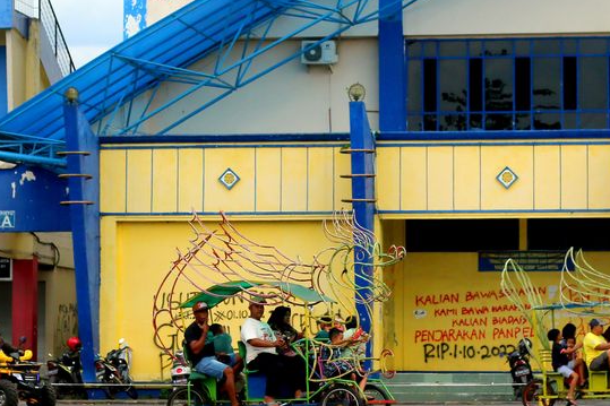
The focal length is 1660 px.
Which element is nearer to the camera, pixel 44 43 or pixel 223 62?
pixel 223 62

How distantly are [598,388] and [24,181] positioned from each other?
13351 millimetres

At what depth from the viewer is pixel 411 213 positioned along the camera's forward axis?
105 feet

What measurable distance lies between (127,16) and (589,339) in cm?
1953

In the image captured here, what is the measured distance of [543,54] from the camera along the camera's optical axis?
3416cm

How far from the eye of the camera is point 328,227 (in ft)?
105

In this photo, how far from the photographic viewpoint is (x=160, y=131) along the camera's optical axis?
3482 cm

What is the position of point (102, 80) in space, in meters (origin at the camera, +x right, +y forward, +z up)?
(-3.98, 32.68, 2.40)

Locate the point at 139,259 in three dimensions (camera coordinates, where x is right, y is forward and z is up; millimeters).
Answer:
(-3227, 32449, -1105)

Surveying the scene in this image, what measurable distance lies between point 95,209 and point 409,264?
23.7ft

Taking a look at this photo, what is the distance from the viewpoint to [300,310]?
33102 mm

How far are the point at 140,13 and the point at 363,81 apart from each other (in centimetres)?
838

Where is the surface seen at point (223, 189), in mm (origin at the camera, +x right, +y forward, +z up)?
(-1577, 32134, 263)

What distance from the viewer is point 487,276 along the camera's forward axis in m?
35.1

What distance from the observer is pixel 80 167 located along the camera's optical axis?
1242 inches

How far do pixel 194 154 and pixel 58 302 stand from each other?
15.1 meters

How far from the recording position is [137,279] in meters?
32.4

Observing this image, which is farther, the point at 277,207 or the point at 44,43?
the point at 44,43

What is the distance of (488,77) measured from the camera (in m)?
34.2

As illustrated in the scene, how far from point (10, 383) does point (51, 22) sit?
773 inches

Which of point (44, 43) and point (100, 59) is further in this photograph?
point (44, 43)
